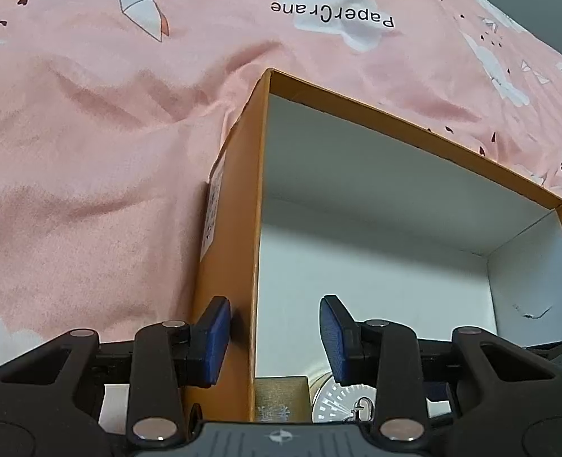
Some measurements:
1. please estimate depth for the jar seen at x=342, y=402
Approximately 9.7in.
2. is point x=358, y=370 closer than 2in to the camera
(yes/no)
No.
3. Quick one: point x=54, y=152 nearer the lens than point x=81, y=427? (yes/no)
No.
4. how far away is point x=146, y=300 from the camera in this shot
Approximately 8.8in.
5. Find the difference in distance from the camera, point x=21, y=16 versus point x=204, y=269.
Approximately 2.0in.
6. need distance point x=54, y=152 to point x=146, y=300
Approximately 3.9in.
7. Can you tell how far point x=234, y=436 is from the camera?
Approximately 2.4in.
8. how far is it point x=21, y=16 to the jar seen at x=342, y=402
Approximately 15.8in.
